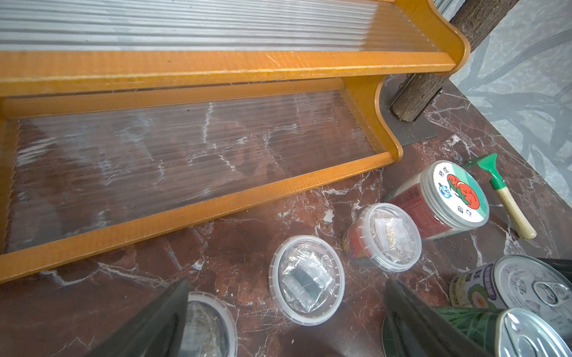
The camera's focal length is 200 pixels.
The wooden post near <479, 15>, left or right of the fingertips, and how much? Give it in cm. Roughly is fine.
right: 27
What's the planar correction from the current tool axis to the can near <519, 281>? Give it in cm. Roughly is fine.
right: 25; down: 10
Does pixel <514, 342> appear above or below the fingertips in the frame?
below
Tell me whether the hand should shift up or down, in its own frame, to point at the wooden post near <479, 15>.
up
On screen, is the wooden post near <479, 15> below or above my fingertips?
above
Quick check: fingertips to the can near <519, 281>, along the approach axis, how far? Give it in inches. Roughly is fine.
3
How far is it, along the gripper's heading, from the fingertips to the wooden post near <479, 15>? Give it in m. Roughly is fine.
0.28
